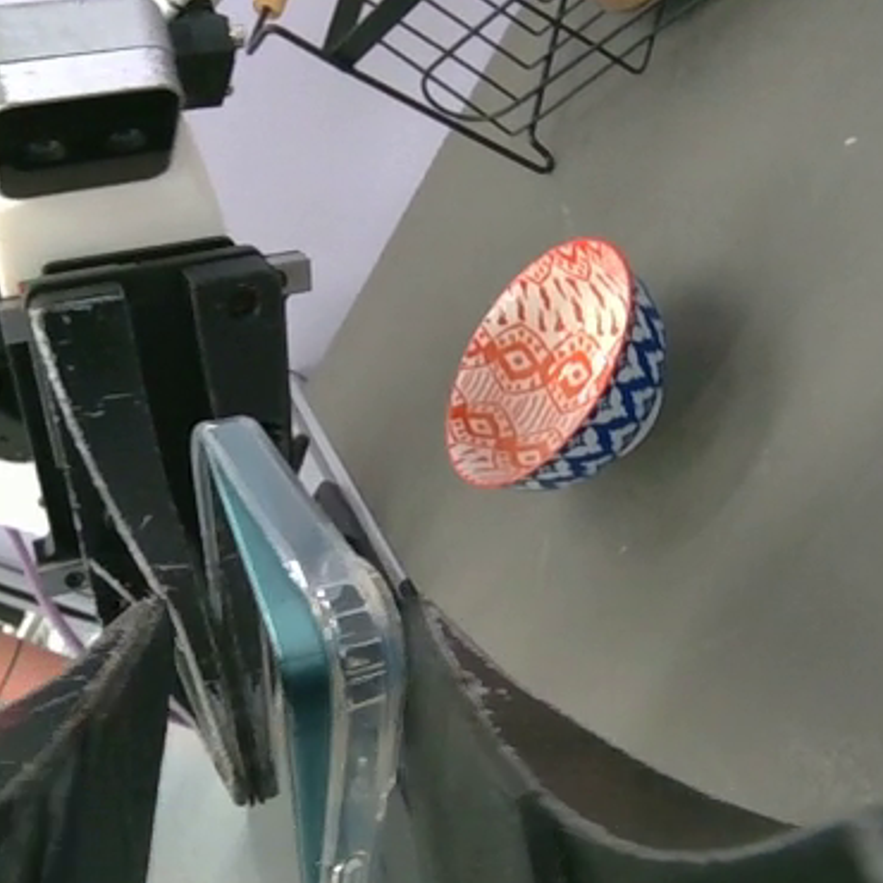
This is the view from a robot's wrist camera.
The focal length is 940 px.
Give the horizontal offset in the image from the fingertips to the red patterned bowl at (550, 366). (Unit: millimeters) 122 mm to the right
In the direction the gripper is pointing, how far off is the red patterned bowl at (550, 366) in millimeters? 262 mm
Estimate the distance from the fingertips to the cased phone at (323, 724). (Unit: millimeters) 22 mm
